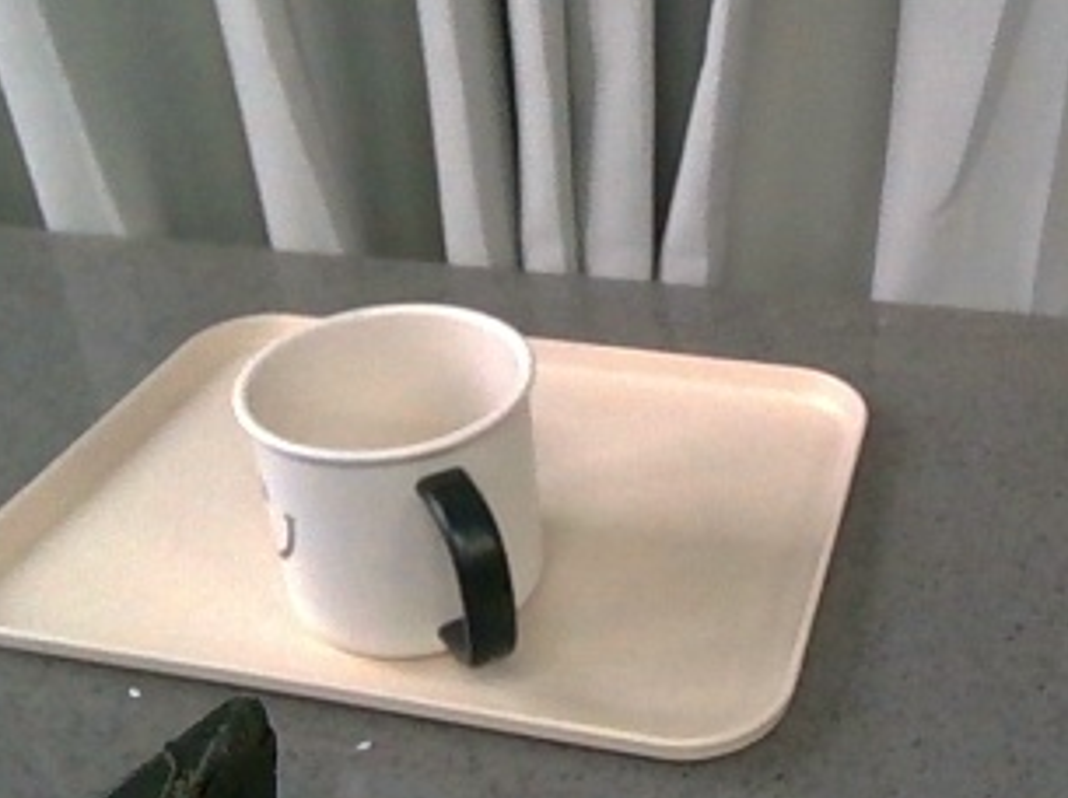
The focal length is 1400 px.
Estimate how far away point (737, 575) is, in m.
0.499
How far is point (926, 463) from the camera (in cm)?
56.4
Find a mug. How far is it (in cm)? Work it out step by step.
Position in the image: (383, 414)
Edge pixels: (380, 310), (395, 656)
Span in pixels = sqrt((395 - 380)^2 + (656 - 310)^2) = 346 px
Actual span ≈ 12.1 cm
Depth = focal length * actual span / span in pixels = 1400 * 12.1 / 346 = 49.0 cm
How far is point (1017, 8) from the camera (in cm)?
57.2
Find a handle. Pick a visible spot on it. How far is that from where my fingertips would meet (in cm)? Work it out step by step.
Where the fingertips would meet: at (849, 746), depth ≈ 10.0 cm
Handle: at (484, 628), depth ≈ 42.3 cm
Ahead = object depth - fingertip depth = 42.3 - 10.0 = 32.3 cm
Right of the fingertips ≈ -8.5 cm
Down from the fingertips ≈ 3.7 cm
Total distance = sqrt(ahead^2 + right^2 + down^2) = sqrt(32.3^2 + (-8.5)^2 + 3.7^2) = 33.6 cm
